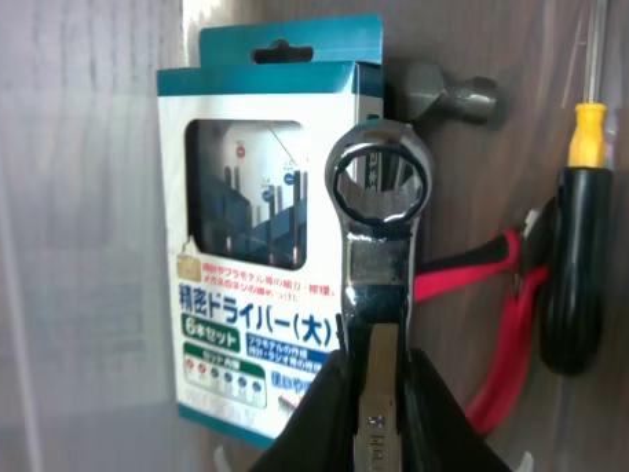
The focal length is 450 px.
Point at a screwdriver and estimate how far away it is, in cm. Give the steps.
Location: (571, 322)
Edge pixels: (561, 172), (611, 179)
Size in pixels = sqrt((611 - 561)^2 + (179 - 172)^2) = 50 px
Actual size: about 1.8 cm
Depth = focal length * actual size / size in pixels = 450 * 1.8 / 50 = 16.2 cm
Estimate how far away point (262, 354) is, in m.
0.15
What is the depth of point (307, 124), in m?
0.13
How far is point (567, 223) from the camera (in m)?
0.16
